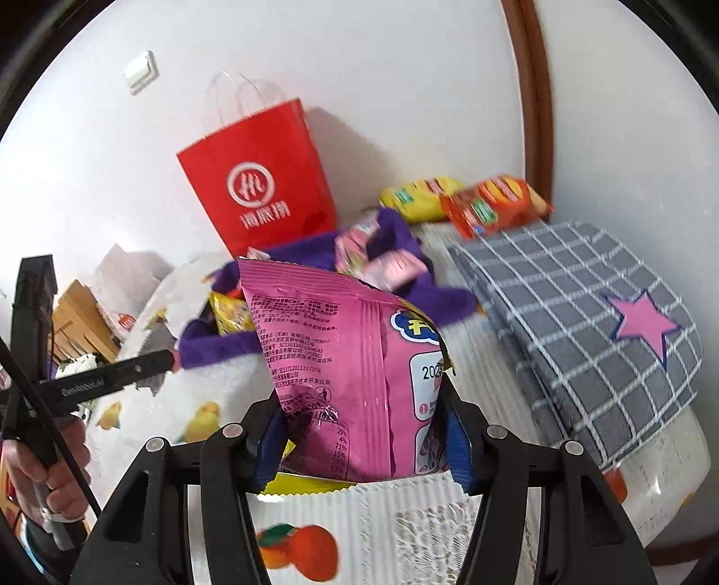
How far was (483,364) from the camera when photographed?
24.9cm

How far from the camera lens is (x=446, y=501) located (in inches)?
6.52

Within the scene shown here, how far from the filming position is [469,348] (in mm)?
267

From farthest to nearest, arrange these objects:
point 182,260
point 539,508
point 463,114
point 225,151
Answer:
1. point 182,260
2. point 463,114
3. point 225,151
4. point 539,508

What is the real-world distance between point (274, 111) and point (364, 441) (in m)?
0.45

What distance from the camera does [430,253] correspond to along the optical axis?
0.40 metres

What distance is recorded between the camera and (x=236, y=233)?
483mm

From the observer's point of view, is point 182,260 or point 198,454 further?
point 182,260

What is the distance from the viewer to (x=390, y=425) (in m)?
0.09

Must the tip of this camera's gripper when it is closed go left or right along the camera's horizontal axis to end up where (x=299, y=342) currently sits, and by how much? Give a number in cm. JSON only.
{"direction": "left", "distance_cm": 2.4}

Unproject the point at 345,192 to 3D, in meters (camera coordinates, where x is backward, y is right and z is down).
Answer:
(-0.564, -0.042, -0.246)

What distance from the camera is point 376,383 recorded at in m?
0.09

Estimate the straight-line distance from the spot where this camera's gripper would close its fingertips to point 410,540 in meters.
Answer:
0.14

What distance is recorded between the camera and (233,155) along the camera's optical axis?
1.217ft

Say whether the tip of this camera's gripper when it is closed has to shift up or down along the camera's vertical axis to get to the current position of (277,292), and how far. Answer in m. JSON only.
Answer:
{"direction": "up", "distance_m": 0.042}

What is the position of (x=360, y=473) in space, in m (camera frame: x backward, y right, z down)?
(-0.088, -0.002, 0.061)

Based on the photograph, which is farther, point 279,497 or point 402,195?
point 402,195

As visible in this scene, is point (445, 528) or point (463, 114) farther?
point (463, 114)

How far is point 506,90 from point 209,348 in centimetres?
72.6

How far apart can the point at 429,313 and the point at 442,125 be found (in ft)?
1.41

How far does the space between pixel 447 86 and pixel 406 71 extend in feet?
0.29

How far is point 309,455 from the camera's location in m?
0.09

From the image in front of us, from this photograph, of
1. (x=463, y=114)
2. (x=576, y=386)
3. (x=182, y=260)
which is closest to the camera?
(x=576, y=386)

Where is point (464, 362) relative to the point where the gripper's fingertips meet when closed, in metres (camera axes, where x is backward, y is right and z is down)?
(-0.128, 0.097, 0.018)

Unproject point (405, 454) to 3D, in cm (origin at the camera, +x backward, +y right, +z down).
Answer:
(-8.9, 1.5, 5.3)

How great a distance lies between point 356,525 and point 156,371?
0.20m

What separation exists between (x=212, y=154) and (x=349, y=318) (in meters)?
0.45
